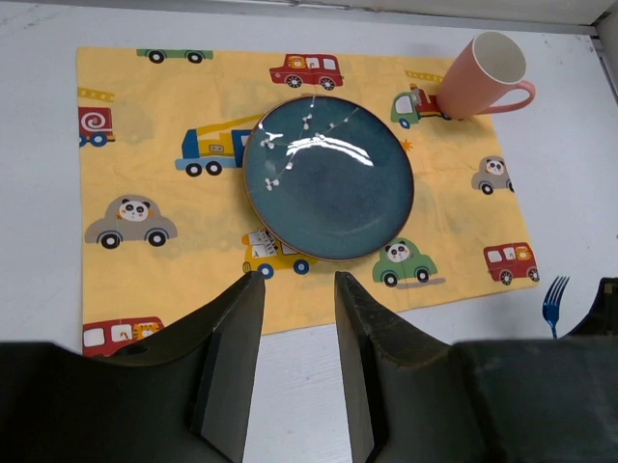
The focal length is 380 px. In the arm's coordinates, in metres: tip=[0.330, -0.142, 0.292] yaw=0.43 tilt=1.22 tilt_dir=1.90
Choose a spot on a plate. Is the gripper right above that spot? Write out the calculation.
Plate: pixel (329, 182)
Where the gripper would land: (243, 330)
Gap right in the picture ≈ 0.098 m
Gap up in the picture ≈ 0.181 m
Picture right, in the arm's axes = (cos(yaw), sin(yaw)) = (cos(0.43), sin(0.43)) = (0.909, 0.417)
Picture up, in the arm's axes = (-sin(yaw), cos(yaw)) = (-0.417, 0.909)
Move = gap right · picture right + gap up · picture up = 0.098 · (0.909, 0.417) + 0.181 · (-0.417, 0.909) = (0.014, 0.205) m
Goal = tip + move = (0.330, -0.142) + (0.014, 0.205) = (0.344, 0.063) m
Length of the move = √(0.014² + 0.205²) = 0.205 m
Lined up (within 0.02 m)? 0.205 ≥ 0.02, so no
